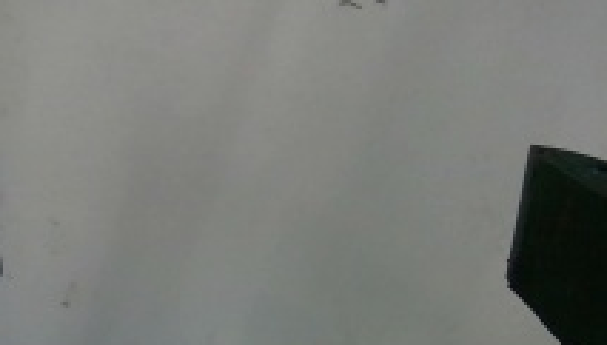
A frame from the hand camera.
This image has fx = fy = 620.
Input: Quick sanity check: the surface at (588, 29) more than 500 millimeters out from the camera? Write 1 for yes and 0 for no.
Output: 0
Input: The surface at (468, 206): less than 510 millimeters from camera? Write 1 for yes and 0 for no.
Output: 1
Input: What's the depth of the surface at (357, 283) in this frame? I need it in millimeters.
Output: I'd estimate 235 millimeters.
Input: Quick one: depth of the surface at (320, 149)? I need it in millimeters.
Output: I'd estimate 216 millimeters.
Input: i need the depth for the surface at (129, 295)
I need it in millimeters.
Output: Depth: 220 millimeters.
